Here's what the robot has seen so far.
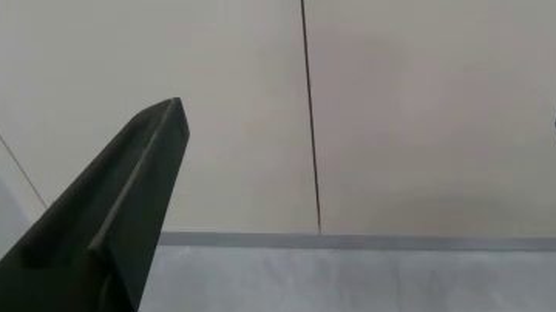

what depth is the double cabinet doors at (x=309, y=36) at 0.52 meters
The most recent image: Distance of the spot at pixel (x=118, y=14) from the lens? 0.54 meters
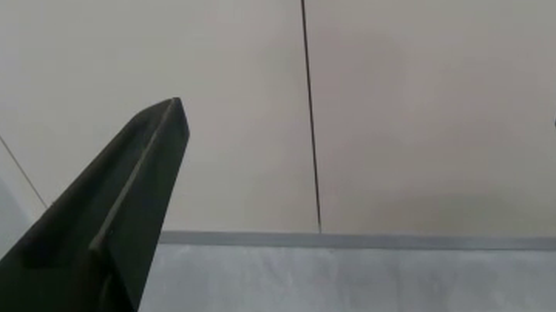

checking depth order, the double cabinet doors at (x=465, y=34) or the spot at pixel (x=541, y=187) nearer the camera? The double cabinet doors at (x=465, y=34)
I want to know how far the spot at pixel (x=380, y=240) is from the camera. 0.84 meters
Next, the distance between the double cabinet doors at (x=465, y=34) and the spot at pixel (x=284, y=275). 0.51 meters
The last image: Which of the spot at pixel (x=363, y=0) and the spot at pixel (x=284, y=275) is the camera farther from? The spot at pixel (x=284, y=275)
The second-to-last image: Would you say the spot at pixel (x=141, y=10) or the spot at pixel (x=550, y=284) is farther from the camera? The spot at pixel (x=550, y=284)
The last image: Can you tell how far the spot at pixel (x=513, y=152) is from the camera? 0.60 meters
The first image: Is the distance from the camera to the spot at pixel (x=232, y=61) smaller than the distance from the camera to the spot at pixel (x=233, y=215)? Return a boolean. True
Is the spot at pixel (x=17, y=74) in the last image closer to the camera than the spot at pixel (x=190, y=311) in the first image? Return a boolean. True
